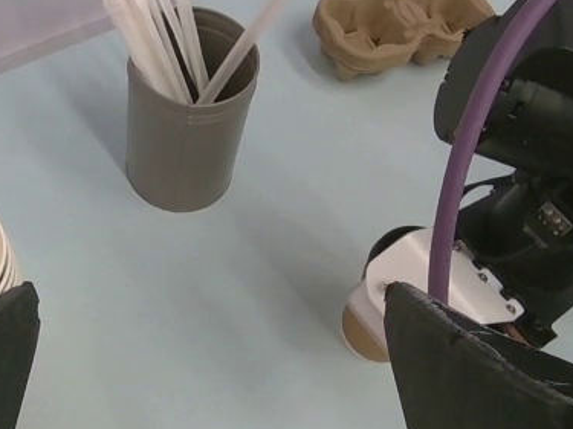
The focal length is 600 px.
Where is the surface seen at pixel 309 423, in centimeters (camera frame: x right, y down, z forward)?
(1.8, 17.3, 49.4)

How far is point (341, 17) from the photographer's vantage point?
27.24 inches

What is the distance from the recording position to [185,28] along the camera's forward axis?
48.9 centimetres

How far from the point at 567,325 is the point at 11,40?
636 millimetres

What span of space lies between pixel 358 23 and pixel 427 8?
95 millimetres

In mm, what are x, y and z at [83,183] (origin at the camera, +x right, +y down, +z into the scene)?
(-195, -29, 556)

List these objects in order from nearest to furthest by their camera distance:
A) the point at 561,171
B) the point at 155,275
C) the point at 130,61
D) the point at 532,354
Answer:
the point at 532,354
the point at 561,171
the point at 130,61
the point at 155,275

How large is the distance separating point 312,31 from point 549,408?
696 mm

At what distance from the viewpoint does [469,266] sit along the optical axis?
31.9cm

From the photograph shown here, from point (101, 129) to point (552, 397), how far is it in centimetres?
56.5

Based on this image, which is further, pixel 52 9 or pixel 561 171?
pixel 52 9

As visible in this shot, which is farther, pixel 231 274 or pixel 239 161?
pixel 239 161

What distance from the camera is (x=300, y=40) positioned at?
28.33 inches

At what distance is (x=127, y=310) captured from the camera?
50.3cm

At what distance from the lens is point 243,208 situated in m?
0.584

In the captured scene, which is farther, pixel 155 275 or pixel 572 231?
pixel 155 275

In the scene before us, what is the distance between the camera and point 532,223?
30.8 cm

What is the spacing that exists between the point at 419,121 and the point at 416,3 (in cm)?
14.8

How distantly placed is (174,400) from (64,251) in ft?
0.545

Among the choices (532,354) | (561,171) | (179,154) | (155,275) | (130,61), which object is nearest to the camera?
(532,354)

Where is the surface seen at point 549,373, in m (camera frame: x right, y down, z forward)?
(0.040, 0.025, 0.096)

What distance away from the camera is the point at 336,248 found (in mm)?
586

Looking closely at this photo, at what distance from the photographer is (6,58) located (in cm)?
61.4
